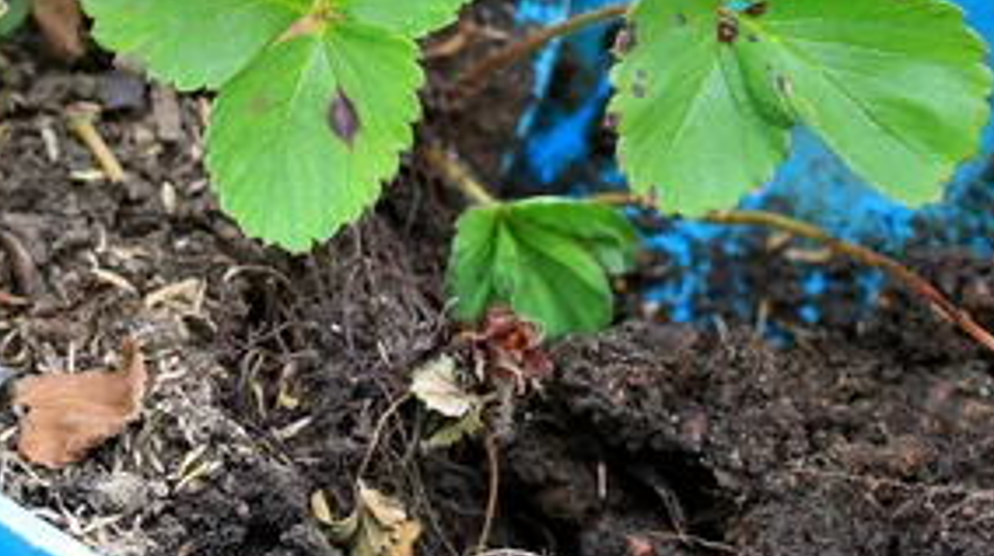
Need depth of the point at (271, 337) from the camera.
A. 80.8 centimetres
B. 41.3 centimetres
A
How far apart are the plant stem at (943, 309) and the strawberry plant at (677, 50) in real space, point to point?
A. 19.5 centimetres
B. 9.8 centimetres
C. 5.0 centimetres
B
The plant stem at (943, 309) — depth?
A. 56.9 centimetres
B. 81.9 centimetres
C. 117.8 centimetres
B
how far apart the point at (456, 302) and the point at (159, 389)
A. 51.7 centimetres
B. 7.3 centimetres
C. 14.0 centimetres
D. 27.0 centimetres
B
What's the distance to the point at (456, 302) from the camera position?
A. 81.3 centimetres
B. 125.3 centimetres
A
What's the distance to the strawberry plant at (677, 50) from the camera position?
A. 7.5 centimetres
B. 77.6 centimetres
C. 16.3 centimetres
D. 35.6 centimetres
B
